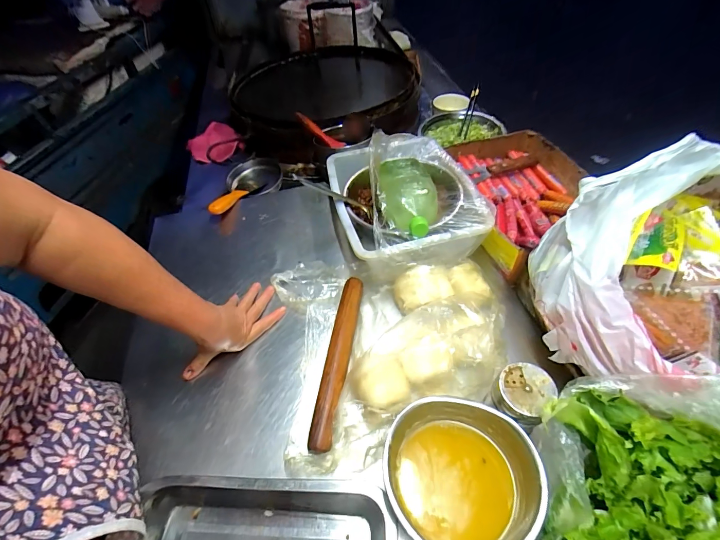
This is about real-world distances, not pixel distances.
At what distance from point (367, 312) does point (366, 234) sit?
18.6cm

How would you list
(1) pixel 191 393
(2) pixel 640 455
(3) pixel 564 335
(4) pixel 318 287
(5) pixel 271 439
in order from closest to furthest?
(2) pixel 640 455 < (3) pixel 564 335 < (5) pixel 271 439 < (1) pixel 191 393 < (4) pixel 318 287

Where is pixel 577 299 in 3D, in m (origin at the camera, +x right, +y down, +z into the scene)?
(0.242, 0.032, 0.383)

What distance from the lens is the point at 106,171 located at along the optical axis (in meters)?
1.57

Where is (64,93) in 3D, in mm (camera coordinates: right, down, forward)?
(-1123, -668, 1304)

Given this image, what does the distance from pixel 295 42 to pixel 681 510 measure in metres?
2.03

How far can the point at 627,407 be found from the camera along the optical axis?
0.34 meters

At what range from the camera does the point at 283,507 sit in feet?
1.36

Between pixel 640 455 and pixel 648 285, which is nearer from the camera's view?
pixel 640 455

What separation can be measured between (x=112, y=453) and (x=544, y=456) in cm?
41.8

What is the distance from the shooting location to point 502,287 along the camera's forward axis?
2.006 ft

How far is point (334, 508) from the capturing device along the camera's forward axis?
410mm

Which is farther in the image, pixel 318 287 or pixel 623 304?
pixel 318 287

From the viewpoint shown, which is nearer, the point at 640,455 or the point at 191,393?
the point at 640,455

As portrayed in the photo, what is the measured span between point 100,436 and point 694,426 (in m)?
0.56

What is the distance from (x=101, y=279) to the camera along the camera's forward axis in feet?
1.22

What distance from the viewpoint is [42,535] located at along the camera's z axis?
198mm

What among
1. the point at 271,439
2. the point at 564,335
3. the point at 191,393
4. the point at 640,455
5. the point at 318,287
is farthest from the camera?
the point at 318,287

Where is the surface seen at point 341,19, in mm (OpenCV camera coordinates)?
(-85, -1161, 1592)

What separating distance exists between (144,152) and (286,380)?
5.429 feet

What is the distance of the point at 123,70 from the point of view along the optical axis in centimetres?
161.8

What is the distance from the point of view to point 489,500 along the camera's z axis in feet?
1.25

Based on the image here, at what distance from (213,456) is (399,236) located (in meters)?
0.42
